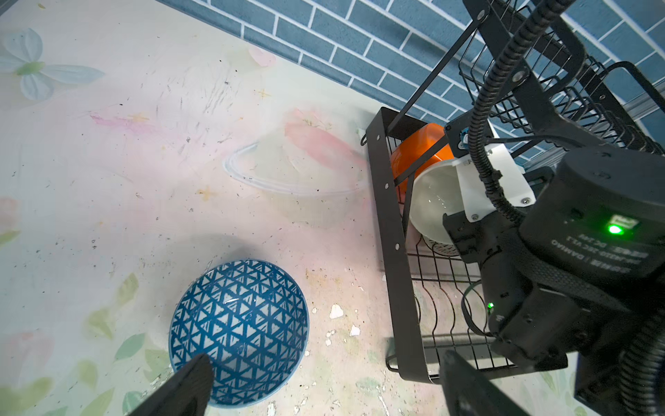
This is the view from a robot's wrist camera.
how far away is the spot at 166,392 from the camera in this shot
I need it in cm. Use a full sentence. In this image, the depth of the spot at 166,392 is roughly 7.2 cm.
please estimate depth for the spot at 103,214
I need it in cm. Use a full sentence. From the look of it, the spot at 103,214 is 26.2 cm from the camera.
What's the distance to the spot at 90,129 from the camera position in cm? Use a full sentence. The camera sees the spot at 90,129 at a depth of 29.0 cm.
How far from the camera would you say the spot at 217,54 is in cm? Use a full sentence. From the lens, the spot at 217,54 is about 41.6 cm away.
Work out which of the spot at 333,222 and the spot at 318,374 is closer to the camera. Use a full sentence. Measured from the camera, the closer of the spot at 333,222 and the spot at 318,374 is the spot at 318,374.
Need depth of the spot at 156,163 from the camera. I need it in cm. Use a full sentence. Seen from the camera, the spot at 156,163 lies at a depth of 30.4 cm.
